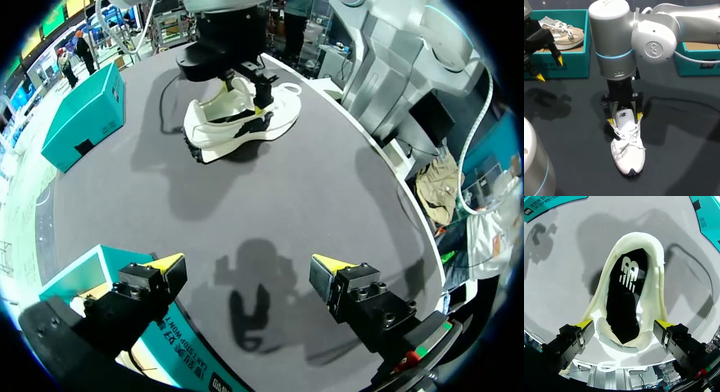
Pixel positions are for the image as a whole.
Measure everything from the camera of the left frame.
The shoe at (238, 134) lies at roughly 0.320 m from the camera.
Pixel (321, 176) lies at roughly 0.355 m from the camera.
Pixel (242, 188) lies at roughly 0.329 m from the camera.
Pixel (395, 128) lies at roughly 0.659 m from the camera.
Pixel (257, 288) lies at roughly 0.262 m from the camera.
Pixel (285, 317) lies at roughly 0.244 m from the camera.
